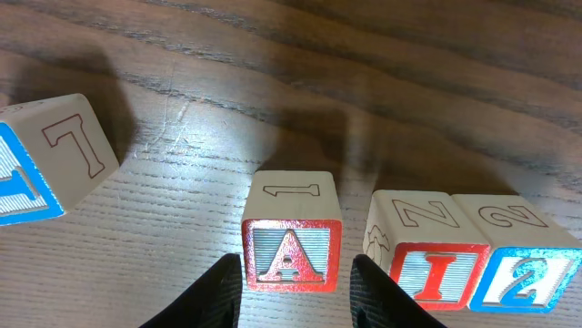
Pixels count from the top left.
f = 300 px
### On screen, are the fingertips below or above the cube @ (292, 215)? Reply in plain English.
In the photo, the fingertips are below the cube @ (292, 215).

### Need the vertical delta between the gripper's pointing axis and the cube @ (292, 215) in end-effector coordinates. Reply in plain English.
That's 20 mm up, gripper frame.

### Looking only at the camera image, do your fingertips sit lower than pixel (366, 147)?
Yes.

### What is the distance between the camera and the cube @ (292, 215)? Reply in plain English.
The camera is 88 mm from the cube @ (292, 215).

